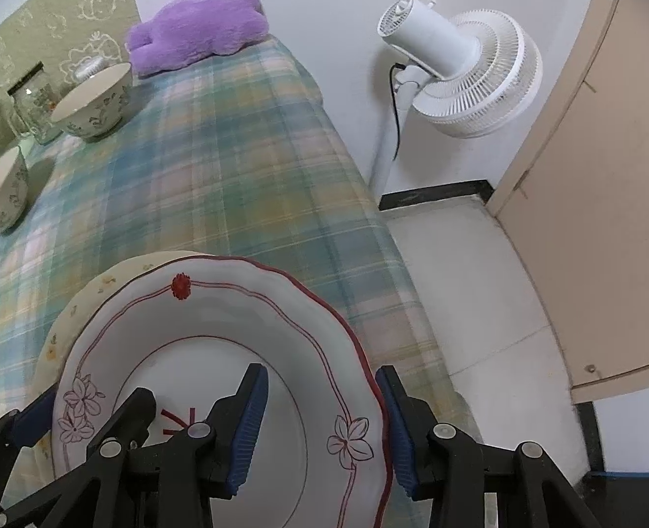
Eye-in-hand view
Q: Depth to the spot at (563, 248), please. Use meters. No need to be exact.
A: It's 0.80 meters away.
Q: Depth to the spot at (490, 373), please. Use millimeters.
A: Its depth is about 846 millimeters.
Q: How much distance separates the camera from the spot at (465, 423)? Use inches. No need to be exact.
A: Depth: 6 inches.
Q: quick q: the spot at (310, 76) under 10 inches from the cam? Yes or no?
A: No.
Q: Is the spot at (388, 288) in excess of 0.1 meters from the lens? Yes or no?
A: Yes.
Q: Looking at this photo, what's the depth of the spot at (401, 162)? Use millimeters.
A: The camera is 914 millimeters from the spot at (401, 162).
